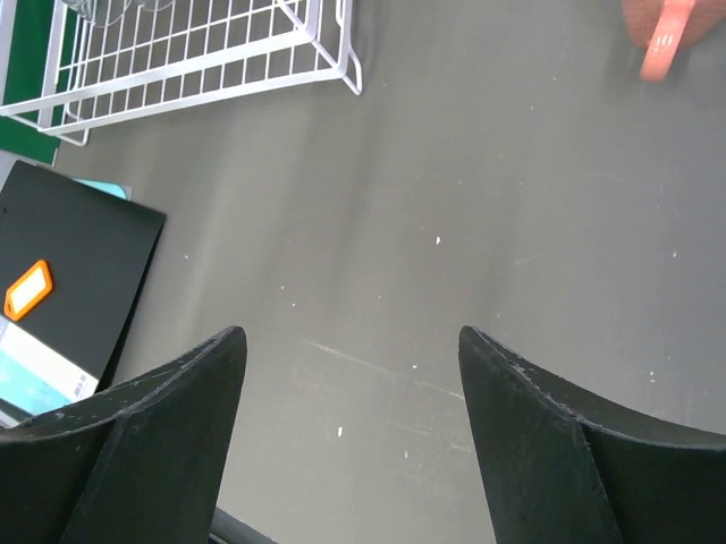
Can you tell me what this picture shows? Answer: Two dark gripper fingers reach over a mostly bare grey surface, with a white wire rack, a reddish mug and a black folder-like item around the edges.
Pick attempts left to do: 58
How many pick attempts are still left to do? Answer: There are 58 pick attempts left to do.
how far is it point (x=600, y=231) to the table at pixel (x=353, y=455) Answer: 26.7 centimetres or so.
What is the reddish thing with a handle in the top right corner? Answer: It looks like a mug.
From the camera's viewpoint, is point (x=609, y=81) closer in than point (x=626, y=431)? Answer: no
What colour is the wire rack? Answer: The wire rack is white.
